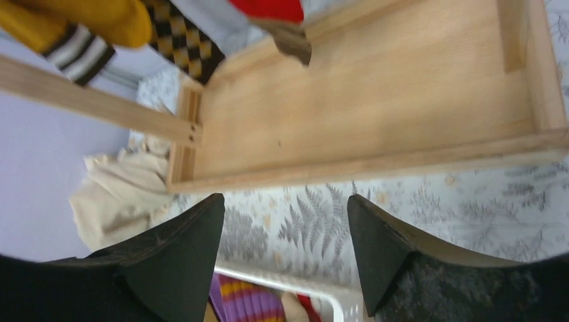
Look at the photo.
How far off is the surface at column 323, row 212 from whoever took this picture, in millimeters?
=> Depth: 396 mm.
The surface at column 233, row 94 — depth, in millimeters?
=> Maybe 562 mm.
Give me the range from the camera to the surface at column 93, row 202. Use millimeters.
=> I'd estimate 527 mm.
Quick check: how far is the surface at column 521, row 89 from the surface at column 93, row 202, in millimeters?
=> approx 651 mm
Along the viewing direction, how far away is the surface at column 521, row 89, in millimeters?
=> Estimated at 283 mm.
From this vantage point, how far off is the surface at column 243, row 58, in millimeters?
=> Depth: 514 mm.
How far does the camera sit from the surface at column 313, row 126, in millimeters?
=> 429 mm from the camera.
